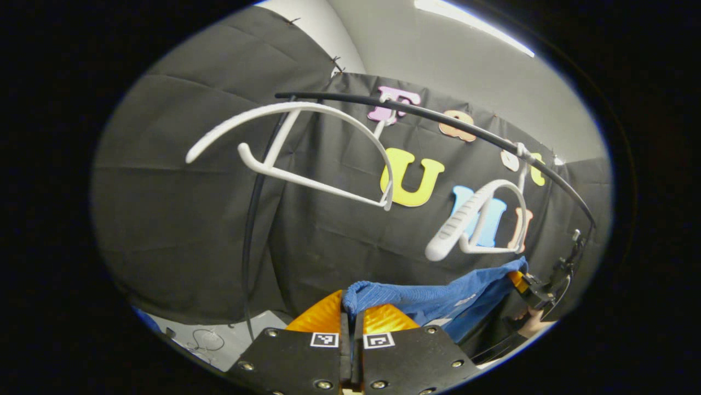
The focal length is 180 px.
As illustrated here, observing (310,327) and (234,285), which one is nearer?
(310,327)

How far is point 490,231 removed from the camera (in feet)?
2.45

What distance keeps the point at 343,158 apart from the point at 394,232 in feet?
1.73

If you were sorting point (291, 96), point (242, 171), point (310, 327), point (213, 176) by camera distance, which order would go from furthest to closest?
point (242, 171), point (213, 176), point (291, 96), point (310, 327)

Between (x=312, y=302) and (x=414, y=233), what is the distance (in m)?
0.80

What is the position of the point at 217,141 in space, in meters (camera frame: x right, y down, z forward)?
(-0.567, -0.279, 0.544)

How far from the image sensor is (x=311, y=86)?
0.91 metres

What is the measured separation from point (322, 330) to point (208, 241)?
0.86m

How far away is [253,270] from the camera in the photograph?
865mm

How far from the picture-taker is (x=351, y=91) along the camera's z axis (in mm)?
994

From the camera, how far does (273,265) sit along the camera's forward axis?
983 mm

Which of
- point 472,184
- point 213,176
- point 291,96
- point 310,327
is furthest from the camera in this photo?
point 472,184

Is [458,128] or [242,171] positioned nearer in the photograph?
[458,128]

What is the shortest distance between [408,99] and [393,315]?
1.24 metres

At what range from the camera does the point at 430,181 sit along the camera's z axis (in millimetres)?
875

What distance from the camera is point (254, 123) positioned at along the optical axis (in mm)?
686

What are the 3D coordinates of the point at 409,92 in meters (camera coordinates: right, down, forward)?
(0.404, -0.821, 0.930)

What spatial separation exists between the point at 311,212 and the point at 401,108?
77.8 cm

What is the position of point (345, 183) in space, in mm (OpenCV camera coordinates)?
(-28, -98, 928)

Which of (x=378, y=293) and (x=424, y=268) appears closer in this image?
(x=378, y=293)

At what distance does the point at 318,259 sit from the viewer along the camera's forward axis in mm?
908

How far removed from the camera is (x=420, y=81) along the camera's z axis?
1.80m

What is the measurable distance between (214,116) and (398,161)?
3.104 ft
